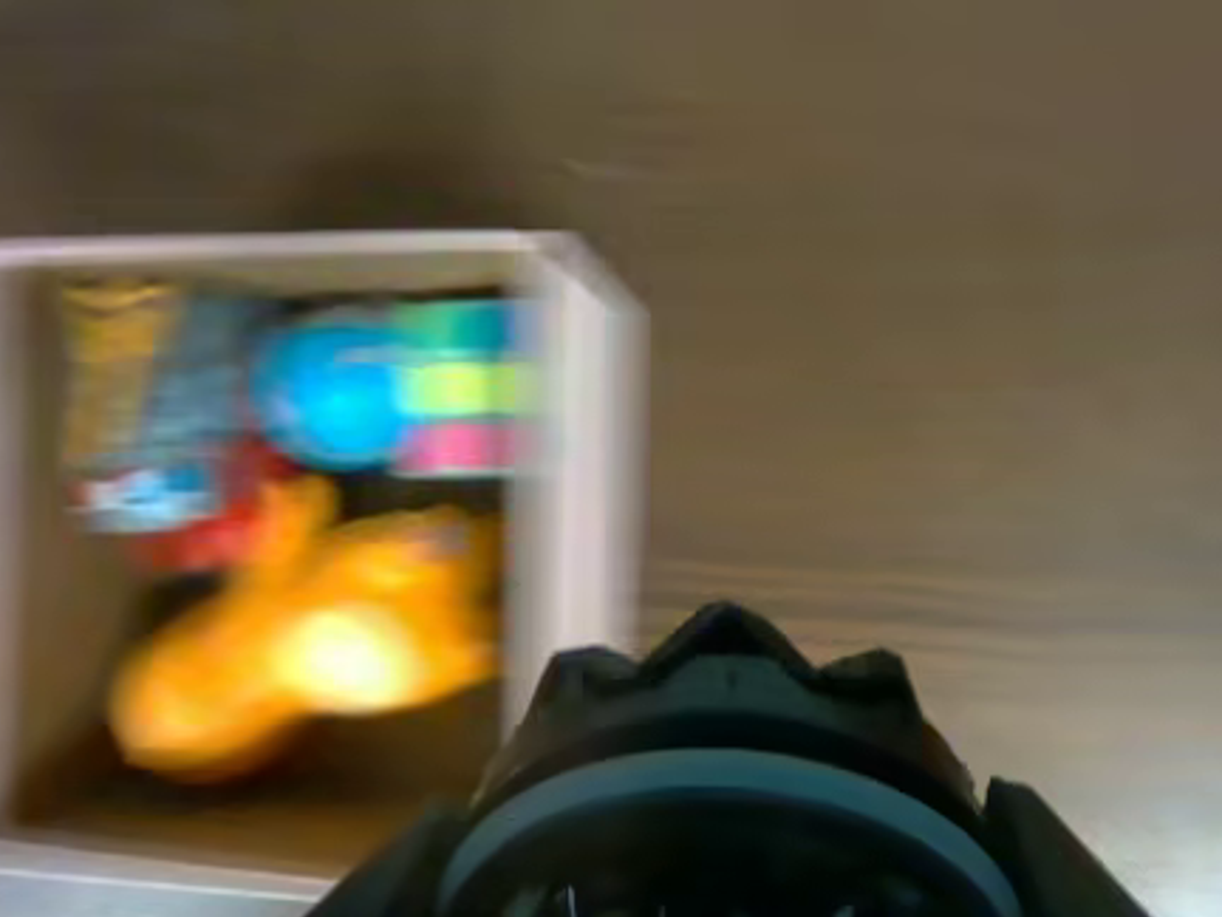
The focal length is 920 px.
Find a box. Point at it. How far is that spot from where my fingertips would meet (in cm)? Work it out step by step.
Where the fingertips would meet: at (685, 843), depth ~ 9.5 cm
Box: at (38, 808), depth ~ 30.5 cm
Forward = object depth - fingertip depth = 30.5 - 9.5 = 21.0 cm
Right of the fingertips ~ -21.8 cm
Down from the fingertips ~ 6.7 cm
Straight-line distance = sqrt(forward**2 + right**2 + down**2) = sqrt(21.0**2 + (-21.8)**2 + 6.7**2) = 31.0 cm
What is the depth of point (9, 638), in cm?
29.5
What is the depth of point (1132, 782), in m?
0.320
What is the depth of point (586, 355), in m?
0.314
